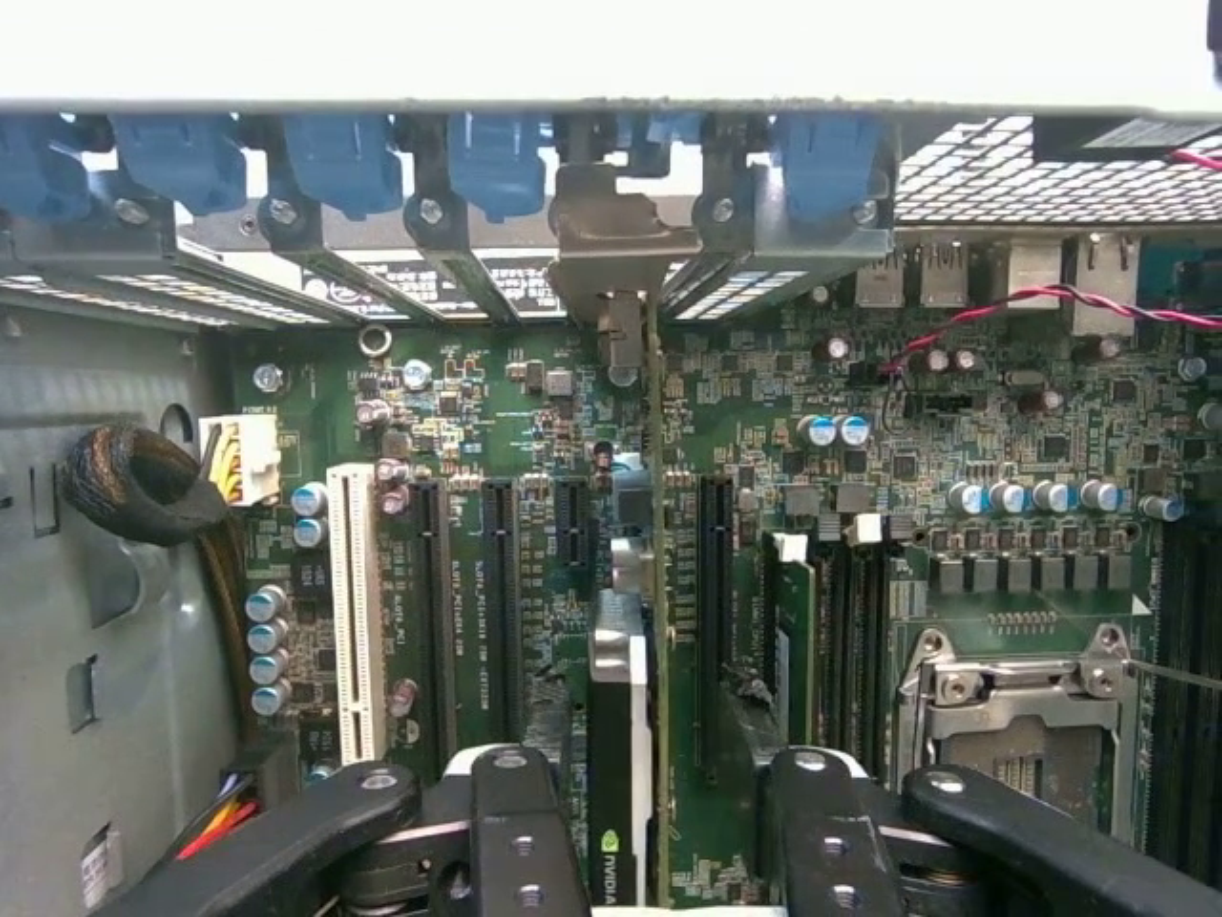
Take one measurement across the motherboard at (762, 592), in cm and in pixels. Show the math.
Physical size ≈ 27.2 cm
Edge pixels: (251, 641), (1161, 555)
Size in pixels = √((1161 − 251)² + (641 − 555)²) = 914 px
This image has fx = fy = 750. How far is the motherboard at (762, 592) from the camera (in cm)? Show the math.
Distance = focal length × physical size / size in pixels = 750 × 27.2 / 914 = 22.3 cm
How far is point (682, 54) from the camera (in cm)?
6.5
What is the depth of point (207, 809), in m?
0.189
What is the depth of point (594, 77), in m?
0.065
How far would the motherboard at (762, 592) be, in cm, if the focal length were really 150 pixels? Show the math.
Distance = focal length × physical size / size in pixels = 150 × 27.2 / 914 = 4.5 cm
